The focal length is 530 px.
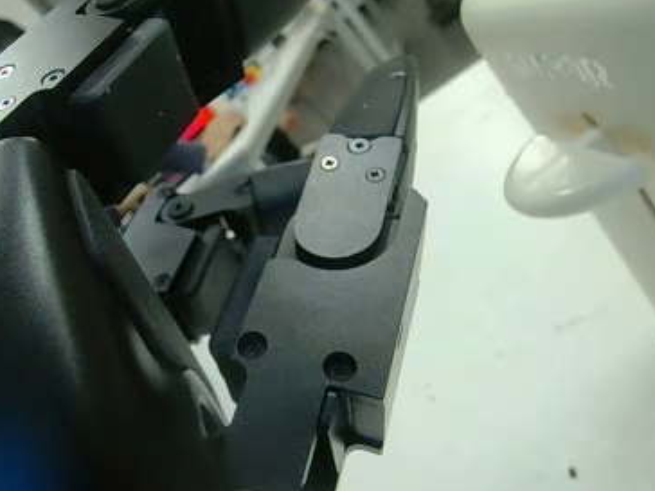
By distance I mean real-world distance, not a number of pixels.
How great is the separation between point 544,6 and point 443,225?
335 mm

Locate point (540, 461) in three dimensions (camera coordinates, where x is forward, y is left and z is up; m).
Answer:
(0.277, -0.103, -0.106)

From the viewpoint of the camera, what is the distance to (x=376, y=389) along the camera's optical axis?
6.4cm

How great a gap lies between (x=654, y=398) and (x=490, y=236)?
0.576ft

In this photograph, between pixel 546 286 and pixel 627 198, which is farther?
pixel 546 286

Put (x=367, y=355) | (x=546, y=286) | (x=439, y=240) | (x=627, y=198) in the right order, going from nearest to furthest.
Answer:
(x=367, y=355), (x=627, y=198), (x=546, y=286), (x=439, y=240)

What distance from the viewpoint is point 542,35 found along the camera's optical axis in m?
0.148

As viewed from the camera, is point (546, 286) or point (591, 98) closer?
point (591, 98)

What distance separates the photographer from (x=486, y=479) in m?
0.284

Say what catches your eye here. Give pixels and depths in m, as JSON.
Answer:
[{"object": "lever", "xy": [573, 171], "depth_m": 0.153}]

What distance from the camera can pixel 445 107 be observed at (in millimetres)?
642

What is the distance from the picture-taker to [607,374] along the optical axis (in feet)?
0.964

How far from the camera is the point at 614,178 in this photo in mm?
145

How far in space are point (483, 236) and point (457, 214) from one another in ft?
0.147

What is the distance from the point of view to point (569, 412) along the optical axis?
288mm

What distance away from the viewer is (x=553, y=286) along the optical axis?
13.96 inches

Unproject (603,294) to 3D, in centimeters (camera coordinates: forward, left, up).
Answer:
(33.2, -15.3, -2.9)

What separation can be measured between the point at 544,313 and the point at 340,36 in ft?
10.553
